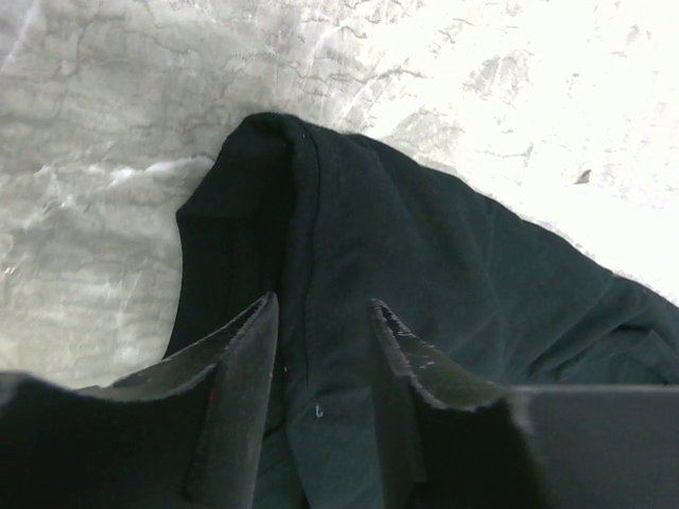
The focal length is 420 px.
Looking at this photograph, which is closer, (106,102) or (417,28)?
(106,102)

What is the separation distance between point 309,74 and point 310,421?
157mm

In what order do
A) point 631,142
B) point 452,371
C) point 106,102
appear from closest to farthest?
point 452,371 < point 106,102 < point 631,142

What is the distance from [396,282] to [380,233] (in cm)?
2.7

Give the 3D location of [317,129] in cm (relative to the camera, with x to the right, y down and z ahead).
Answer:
(-0.7, -4.4, 14.3)

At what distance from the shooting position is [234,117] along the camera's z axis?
14.0 cm

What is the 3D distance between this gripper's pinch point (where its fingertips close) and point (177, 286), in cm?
5.4

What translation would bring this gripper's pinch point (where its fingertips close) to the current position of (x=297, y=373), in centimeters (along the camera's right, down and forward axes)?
(-1.2, 3.4, 3.6)

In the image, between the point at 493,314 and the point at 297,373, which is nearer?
the point at 297,373

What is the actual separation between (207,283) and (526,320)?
21.1 centimetres

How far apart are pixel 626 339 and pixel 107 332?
0.381 meters

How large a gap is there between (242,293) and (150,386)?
0.288ft

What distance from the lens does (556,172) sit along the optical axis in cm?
24.3

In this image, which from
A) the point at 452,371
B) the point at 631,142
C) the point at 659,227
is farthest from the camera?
the point at 659,227

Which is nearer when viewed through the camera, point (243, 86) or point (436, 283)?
point (243, 86)

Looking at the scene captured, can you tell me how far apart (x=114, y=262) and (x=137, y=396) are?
0.301 feet

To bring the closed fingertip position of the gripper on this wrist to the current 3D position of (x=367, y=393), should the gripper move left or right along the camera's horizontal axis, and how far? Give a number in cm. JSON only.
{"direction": "right", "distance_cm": 2.1}

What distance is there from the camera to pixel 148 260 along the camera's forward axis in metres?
0.143

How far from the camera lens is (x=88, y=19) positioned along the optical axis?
0.362ft

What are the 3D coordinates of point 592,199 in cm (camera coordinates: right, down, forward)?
(17.0, -3.8, 27.5)

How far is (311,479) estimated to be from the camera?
224 mm

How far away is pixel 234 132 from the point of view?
0.139 m

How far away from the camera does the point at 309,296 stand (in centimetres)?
16.8

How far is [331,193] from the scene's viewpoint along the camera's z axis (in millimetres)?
152

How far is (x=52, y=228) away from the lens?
12.5 cm

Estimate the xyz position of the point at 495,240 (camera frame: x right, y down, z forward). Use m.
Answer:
(0.086, -0.009, 0.227)

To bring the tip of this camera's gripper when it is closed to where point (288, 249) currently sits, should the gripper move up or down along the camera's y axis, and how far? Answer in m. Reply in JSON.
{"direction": "up", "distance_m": 0.020}
